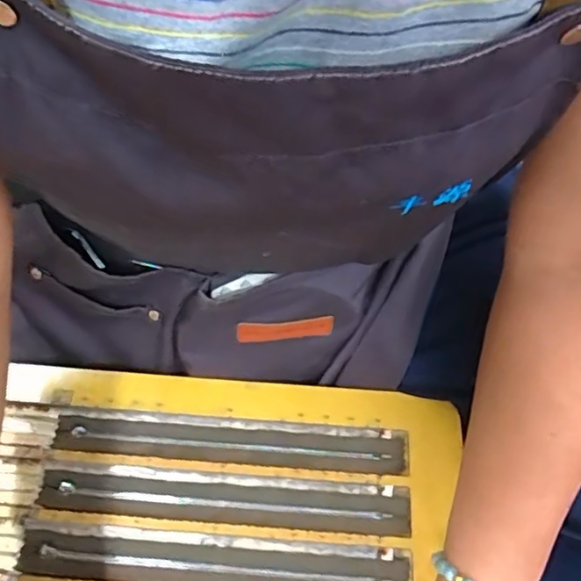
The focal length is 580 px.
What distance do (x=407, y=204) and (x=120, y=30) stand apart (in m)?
0.142

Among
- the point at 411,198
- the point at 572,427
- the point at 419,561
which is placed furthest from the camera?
the point at 419,561

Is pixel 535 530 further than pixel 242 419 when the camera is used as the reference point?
No

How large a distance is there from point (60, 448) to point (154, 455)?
0.217 ft

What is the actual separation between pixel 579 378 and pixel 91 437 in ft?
1.073

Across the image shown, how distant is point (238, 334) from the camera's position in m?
0.427

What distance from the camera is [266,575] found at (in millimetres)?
387

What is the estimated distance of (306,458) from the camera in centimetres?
42.9

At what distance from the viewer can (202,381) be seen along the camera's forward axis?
1.472 ft

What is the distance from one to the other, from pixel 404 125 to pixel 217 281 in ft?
0.689

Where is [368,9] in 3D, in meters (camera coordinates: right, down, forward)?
(0.028, -0.100, 0.208)

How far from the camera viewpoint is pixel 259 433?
0.439 metres

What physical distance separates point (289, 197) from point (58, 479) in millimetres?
285

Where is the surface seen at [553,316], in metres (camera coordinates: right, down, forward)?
(0.142, 0.014, 0.315)

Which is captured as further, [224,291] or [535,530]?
[224,291]

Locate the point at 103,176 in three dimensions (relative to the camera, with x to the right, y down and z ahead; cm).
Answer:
(-8.0, -4.9, 25.1)

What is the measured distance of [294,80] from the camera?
187 millimetres

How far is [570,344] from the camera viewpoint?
0.308m

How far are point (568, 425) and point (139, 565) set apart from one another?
279mm

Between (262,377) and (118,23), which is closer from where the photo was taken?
(118,23)

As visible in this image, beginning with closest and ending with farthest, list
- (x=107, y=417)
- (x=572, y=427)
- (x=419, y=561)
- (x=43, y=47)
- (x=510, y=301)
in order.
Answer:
(x=43, y=47), (x=572, y=427), (x=510, y=301), (x=419, y=561), (x=107, y=417)

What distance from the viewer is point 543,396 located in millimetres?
310

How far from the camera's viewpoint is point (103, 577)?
1.259ft
